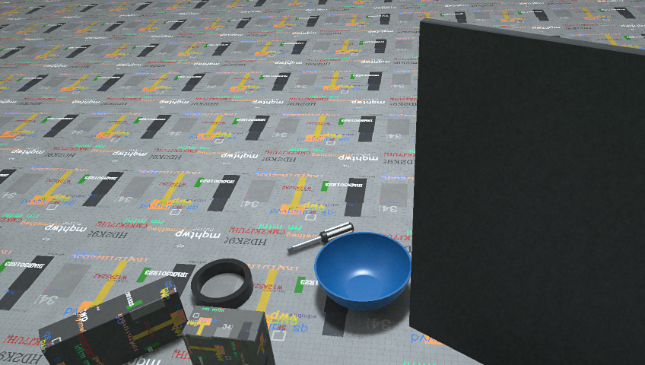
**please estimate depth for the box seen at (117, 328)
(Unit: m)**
0.677 m

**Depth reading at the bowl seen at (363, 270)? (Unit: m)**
0.819 m

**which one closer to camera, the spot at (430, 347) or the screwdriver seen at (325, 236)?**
the spot at (430, 347)

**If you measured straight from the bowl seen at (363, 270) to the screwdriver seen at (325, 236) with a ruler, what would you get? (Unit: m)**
0.097 m

